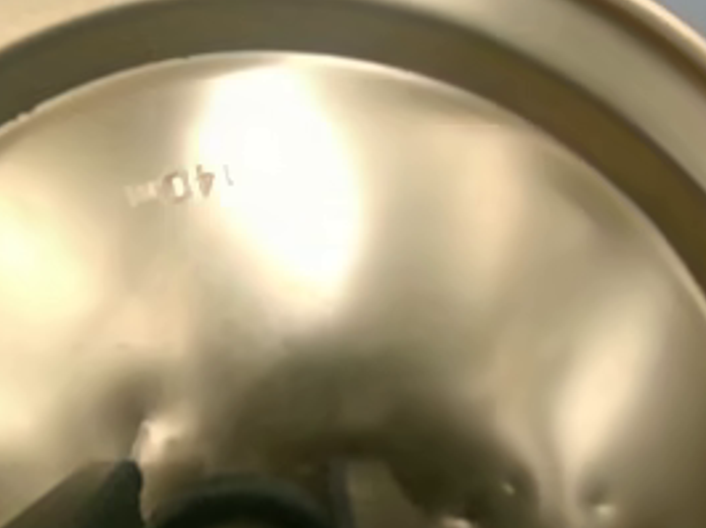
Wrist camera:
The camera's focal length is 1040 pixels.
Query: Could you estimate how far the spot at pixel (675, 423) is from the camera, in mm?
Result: 135mm
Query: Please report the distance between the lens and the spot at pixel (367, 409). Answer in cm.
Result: 13.6cm
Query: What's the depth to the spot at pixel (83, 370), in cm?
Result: 13.7cm
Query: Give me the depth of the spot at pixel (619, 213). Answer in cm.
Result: 13.4cm
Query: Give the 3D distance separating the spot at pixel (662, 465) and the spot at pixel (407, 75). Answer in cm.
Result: 6.1cm
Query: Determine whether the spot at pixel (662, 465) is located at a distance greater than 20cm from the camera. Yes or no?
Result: No
